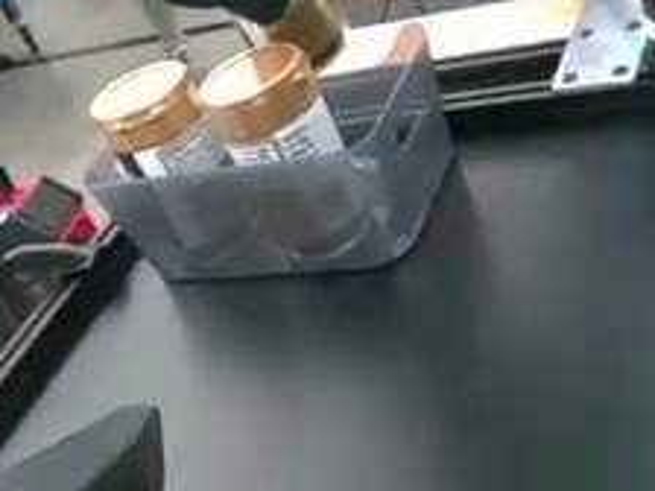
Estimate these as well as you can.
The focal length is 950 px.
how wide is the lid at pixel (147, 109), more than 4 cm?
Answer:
Yes
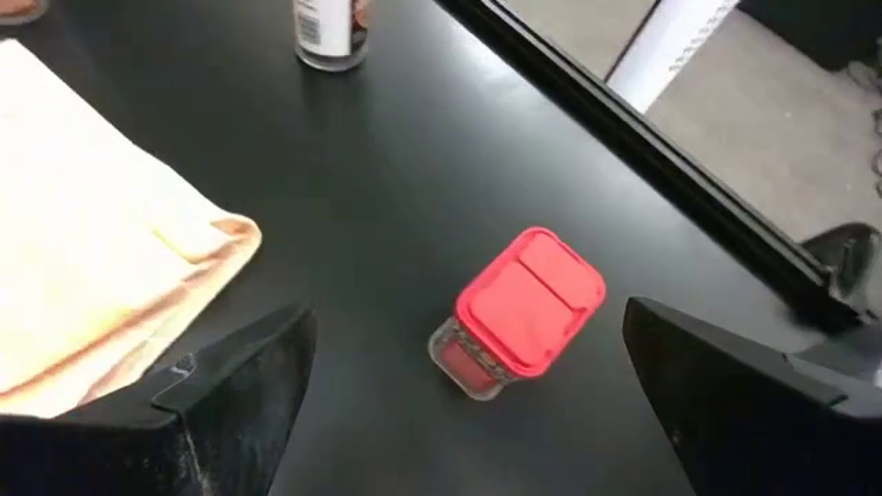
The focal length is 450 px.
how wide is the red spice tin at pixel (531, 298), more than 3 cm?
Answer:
Yes
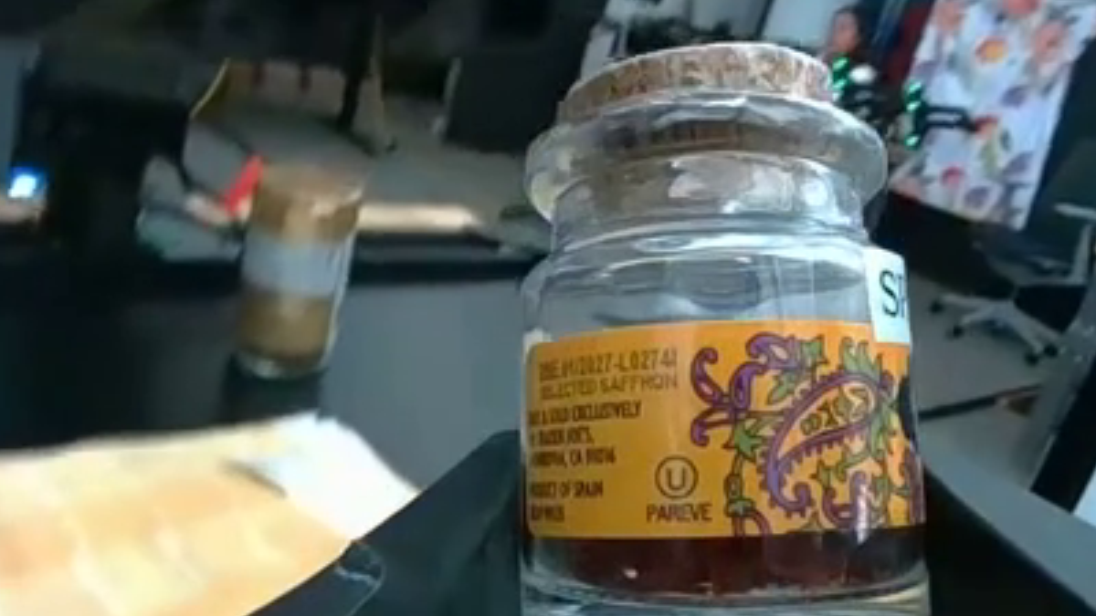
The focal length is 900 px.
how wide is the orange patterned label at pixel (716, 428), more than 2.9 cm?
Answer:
No
